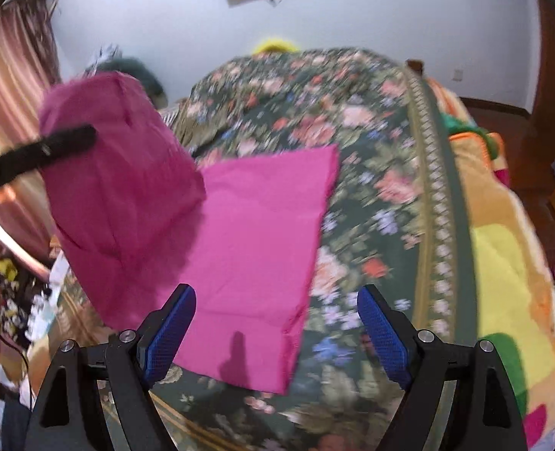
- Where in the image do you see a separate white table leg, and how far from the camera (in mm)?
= no separate white table leg visible
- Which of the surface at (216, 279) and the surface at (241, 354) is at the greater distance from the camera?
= surface at (216, 279)
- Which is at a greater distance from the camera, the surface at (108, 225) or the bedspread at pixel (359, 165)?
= bedspread at pixel (359, 165)
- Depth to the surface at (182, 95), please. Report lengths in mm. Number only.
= 1478
